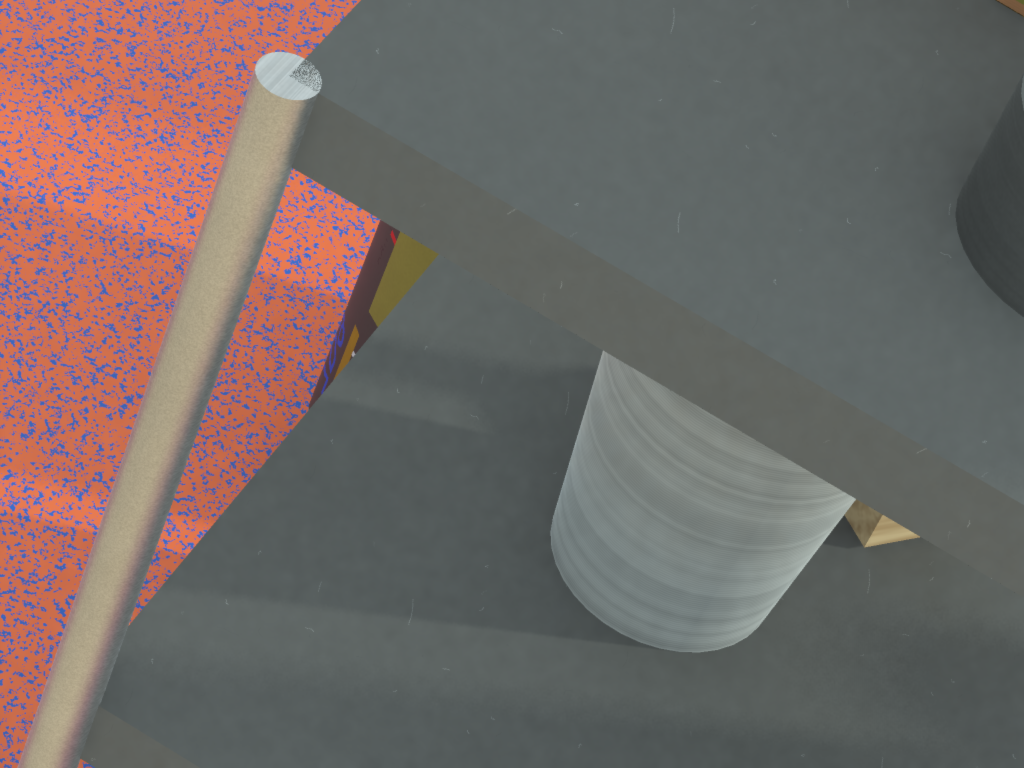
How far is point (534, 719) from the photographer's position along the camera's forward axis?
76.2cm

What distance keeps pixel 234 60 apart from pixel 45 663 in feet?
0.839

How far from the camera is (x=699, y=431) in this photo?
2.404 ft

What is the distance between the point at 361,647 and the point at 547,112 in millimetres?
171

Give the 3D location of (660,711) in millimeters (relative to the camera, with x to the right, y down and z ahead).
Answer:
(31, 69, 774)

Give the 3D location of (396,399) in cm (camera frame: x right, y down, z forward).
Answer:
(-2.5, 0.3, 81.2)

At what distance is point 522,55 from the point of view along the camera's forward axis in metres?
0.636

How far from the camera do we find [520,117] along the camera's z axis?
2.050 ft

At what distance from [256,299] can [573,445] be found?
0.287 meters

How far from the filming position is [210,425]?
1049 millimetres

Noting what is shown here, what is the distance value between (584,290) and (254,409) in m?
0.455

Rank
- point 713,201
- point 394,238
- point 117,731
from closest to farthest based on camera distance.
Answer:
point 713,201 < point 117,731 < point 394,238

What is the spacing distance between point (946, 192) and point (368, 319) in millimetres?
381

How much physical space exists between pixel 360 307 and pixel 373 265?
15mm

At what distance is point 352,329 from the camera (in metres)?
1.019

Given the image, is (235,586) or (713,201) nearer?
(713,201)

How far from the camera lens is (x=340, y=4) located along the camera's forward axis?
1.190m

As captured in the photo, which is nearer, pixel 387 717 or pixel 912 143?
pixel 912 143

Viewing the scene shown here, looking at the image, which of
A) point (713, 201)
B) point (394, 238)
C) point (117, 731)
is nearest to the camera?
point (713, 201)

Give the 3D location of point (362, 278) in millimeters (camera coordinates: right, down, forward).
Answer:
(-41, -29, 1014)

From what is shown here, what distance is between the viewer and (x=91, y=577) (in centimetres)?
70.2

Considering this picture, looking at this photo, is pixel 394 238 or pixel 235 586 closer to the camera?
pixel 235 586

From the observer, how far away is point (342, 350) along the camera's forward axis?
1.026m
